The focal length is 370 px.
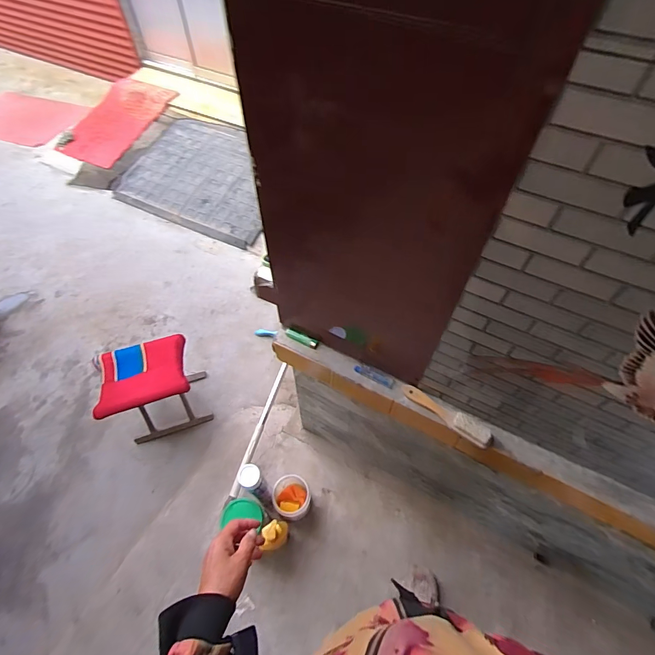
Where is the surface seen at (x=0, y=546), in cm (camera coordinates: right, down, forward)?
(-109.6, 73.4, 123.9)

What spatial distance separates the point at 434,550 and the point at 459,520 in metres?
0.132

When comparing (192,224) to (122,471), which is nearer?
(122,471)

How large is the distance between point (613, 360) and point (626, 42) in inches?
14.18

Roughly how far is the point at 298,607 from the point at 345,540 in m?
0.235

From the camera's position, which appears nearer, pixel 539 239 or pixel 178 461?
pixel 539 239

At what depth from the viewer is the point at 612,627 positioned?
3.718ft

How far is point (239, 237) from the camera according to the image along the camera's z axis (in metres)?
2.051

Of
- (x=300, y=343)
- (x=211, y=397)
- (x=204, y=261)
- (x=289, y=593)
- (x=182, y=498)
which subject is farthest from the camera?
(x=204, y=261)

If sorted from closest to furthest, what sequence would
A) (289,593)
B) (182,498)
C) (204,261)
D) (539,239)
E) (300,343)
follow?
(539,239) < (300,343) < (289,593) < (182,498) < (204,261)

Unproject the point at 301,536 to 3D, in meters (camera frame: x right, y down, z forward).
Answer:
(-0.088, 0.705, 1.245)

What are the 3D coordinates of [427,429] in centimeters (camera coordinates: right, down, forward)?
(23.9, 24.4, 88.4)

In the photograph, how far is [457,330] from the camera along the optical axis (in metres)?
0.577

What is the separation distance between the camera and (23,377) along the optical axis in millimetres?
1589

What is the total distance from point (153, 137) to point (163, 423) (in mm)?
1920

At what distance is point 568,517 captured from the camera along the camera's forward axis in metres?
0.915

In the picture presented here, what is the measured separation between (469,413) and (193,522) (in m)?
1.088

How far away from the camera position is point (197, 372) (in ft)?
5.322

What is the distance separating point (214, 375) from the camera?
1632 mm

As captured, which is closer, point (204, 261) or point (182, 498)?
point (182, 498)

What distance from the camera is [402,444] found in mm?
1104

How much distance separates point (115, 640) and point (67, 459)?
0.629 metres

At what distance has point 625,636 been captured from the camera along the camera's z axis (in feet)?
3.658
